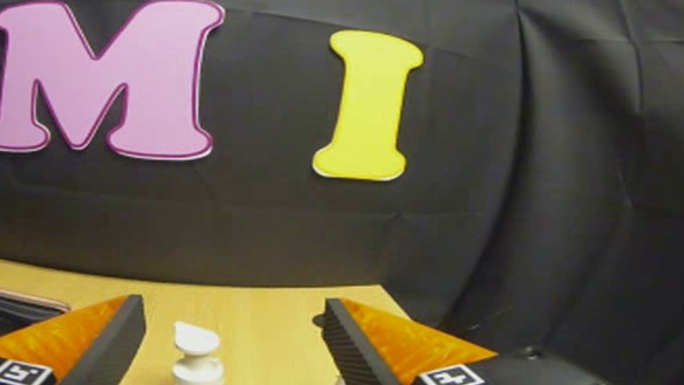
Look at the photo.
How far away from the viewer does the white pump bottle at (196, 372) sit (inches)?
11.6 inches
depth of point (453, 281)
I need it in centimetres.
85.0 centimetres
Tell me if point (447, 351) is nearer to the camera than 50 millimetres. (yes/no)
No
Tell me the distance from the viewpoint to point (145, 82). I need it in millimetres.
474 millimetres
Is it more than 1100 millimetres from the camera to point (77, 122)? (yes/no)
No
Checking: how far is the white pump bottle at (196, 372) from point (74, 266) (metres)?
0.437 metres
